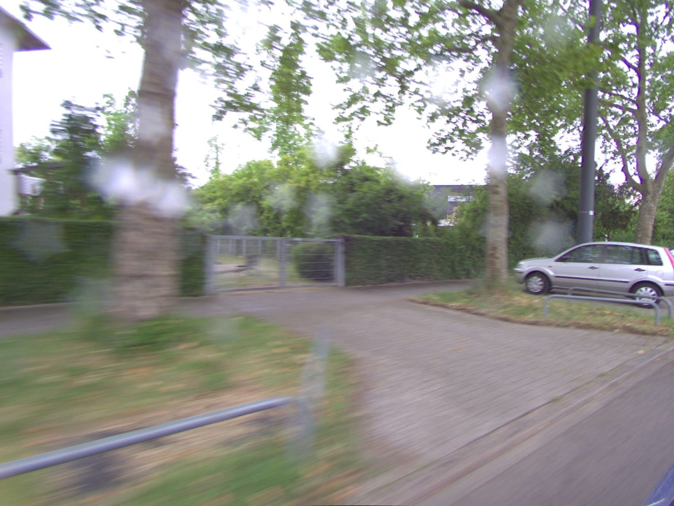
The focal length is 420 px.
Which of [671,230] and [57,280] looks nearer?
[57,280]

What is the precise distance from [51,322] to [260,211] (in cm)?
2097

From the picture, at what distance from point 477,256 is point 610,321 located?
778cm

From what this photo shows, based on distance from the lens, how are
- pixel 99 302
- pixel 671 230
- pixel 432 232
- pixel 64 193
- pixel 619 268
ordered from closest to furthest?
pixel 99 302 → pixel 64 193 → pixel 619 268 → pixel 432 232 → pixel 671 230

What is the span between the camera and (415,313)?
769cm

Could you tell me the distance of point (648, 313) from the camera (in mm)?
8117

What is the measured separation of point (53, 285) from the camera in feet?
24.6

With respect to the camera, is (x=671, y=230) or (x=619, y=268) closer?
(x=619, y=268)

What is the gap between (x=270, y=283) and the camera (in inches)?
443

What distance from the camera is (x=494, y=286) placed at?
931cm

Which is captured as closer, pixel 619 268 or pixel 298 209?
pixel 619 268

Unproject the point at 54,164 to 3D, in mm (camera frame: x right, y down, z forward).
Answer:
(-6093, -1853, 9371)

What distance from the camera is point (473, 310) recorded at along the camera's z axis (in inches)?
323

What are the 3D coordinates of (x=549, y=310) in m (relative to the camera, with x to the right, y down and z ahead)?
(4.21, 1.09, 8.09)

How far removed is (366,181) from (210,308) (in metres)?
9.78

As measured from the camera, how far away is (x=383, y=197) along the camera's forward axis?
52.8 ft

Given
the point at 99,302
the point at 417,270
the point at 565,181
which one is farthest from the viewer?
the point at 565,181

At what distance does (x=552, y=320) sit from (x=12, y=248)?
9.28m

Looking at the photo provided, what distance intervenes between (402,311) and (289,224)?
14312mm

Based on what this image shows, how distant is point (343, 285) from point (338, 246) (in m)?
1.04

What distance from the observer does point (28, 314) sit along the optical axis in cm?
664

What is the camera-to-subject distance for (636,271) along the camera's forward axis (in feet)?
32.5

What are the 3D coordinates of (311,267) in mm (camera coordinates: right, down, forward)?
(-748, 439, 12884)
